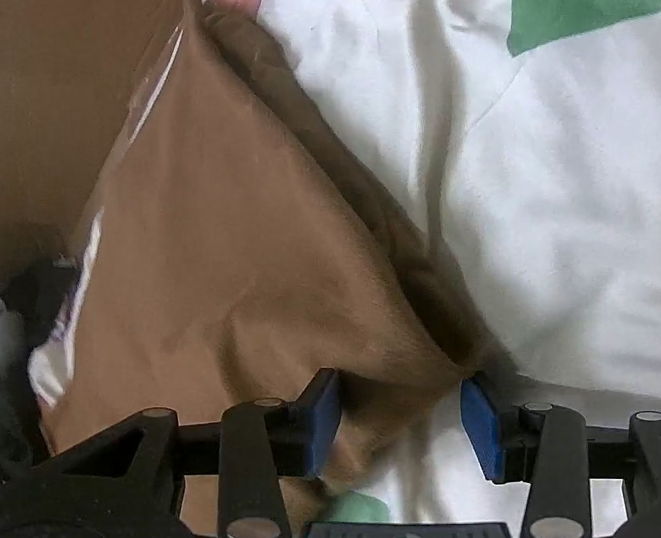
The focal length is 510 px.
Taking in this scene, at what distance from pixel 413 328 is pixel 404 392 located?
0.020m

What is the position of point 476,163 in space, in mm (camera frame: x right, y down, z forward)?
(49, -36, 169)

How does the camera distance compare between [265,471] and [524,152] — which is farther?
[524,152]

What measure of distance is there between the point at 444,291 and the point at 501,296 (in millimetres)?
20

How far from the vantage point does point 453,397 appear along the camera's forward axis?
0.154 meters

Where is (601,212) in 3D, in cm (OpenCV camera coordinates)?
(7.6, -1.6, 13.1)

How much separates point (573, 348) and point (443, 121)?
9.4 cm

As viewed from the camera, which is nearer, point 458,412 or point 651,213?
point 651,213

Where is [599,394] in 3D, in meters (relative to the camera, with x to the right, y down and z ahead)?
(0.076, 0.037, 0.130)

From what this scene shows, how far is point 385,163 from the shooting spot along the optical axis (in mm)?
200

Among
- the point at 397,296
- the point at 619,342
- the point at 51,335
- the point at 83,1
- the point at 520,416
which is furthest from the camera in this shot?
the point at 51,335

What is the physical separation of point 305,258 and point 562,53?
0.113m

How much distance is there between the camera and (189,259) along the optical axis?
260 millimetres

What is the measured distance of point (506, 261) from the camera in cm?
15.8

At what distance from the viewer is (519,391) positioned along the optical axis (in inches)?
6.00

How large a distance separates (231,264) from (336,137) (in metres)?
0.072

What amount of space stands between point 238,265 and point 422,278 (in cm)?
8.6

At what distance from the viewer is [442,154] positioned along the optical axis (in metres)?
0.181

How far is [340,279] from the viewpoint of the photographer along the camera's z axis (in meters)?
0.170

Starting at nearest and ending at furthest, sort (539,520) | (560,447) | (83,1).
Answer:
(539,520) → (560,447) → (83,1)

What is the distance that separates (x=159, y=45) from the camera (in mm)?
496

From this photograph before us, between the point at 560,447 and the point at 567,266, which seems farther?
the point at 567,266

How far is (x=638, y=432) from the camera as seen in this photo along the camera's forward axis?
0.259ft
